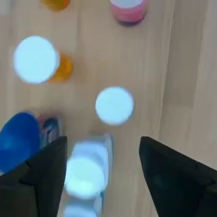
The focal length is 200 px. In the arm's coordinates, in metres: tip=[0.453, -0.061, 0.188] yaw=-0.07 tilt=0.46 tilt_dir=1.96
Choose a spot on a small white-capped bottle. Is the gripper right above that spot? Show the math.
Small white-capped bottle: at (114, 105)
Spot straight below the gripper: (118, 136)
Gap right in the image: about 0.001 m
Gap up in the image: about 0.031 m
Image right, in the arm's axes = (cos(yaw), sin(yaw)) = (cos(-0.07), sin(-0.07)) = (0.998, -0.070)
Image up, in the arm's axes = (-sin(yaw), cos(yaw)) = (0.070, 0.998)
Move = gap right * image right + gap up * image up = 0.001 * (0.998, -0.070) + 0.031 * (0.070, 0.998) = (0.003, 0.031) m
New position = tip + move = (0.453, -0.061) + (0.003, 0.031) = (0.456, -0.030) m
Length of the move = sqrt(0.003^2 + 0.031^2) = 0.031 m
Lined up (within 0.02 m)? 0.031 >= 0.02, so no
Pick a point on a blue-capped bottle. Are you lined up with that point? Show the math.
Blue-capped bottle: at (16, 146)
Spot straight below the gripper: (118, 136)
Gap right in the image: about -0.088 m
Gap up in the image: about -0.006 m
Image right, in the arm's axes = (cos(yaw), sin(yaw)) = (cos(-0.07), sin(-0.07)) = (0.998, -0.070)
Image up, in the arm's axes = (-sin(yaw), cos(yaw)) = (0.070, 0.998)
Move = gap right * image right + gap up * image up = -0.088 * (0.998, -0.070) + (-0.006) * (0.070, 0.998) = (-0.088, 0.000) m
New position = tip + move = (0.453, -0.061) + (-0.088, 0.000) = (0.365, -0.061) m
Length of the move = sqrt((-0.088)^2 + 0.000^2) = 0.088 m
Lined up (within 0.02 m)? 0.088 >= 0.02, so no
